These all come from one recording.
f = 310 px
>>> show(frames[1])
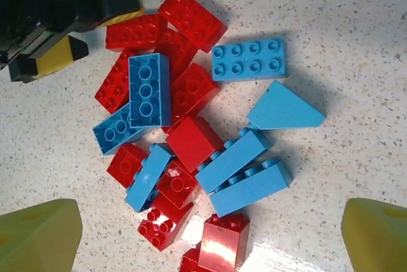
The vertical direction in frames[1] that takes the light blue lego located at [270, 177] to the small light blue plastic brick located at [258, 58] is up.
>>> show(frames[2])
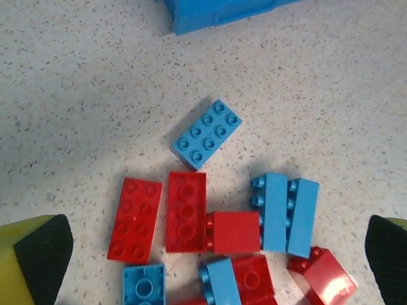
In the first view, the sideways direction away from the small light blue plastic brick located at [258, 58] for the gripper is left.
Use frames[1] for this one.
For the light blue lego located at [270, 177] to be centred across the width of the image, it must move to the left.
